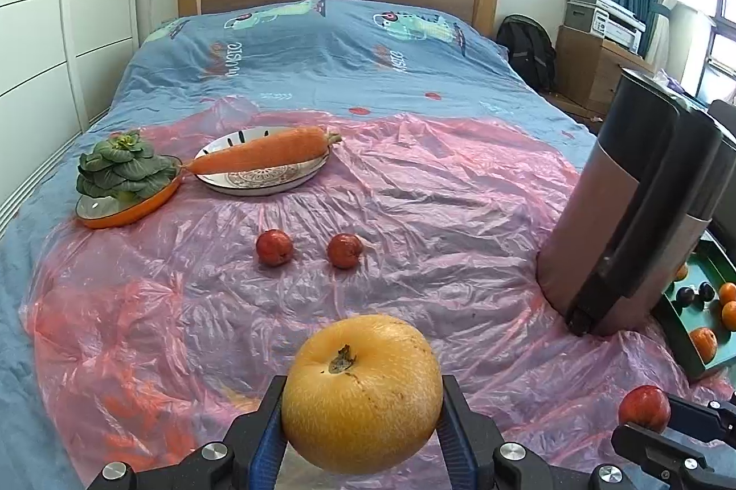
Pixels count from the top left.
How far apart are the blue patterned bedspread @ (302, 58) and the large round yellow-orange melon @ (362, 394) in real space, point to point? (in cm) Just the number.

109.0

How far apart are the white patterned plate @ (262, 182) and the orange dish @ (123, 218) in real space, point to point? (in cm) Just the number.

18.5

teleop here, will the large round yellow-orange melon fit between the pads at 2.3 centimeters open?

No

